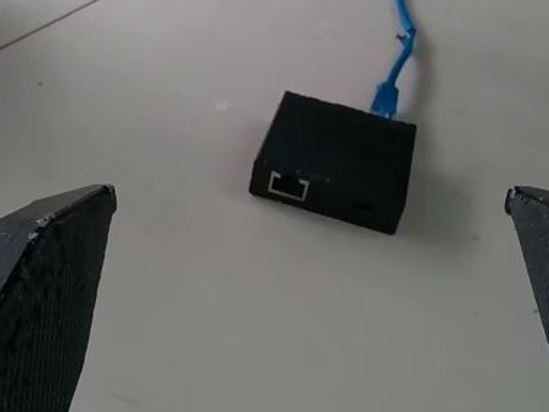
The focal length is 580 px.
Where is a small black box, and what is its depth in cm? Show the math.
Position in the image: (335, 160)
Edges: (265, 140), (408, 181)
Size in pixels = √((408 − 265)² + (181 − 140)²) = 149 px
Actual size ≈ 5.4 cm
Depth = focal length × actual size / size in pixels = 580 × 5.4 / 149 = 21.0 cm
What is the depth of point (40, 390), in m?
0.069
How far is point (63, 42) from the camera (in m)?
0.277
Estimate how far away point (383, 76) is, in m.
0.280
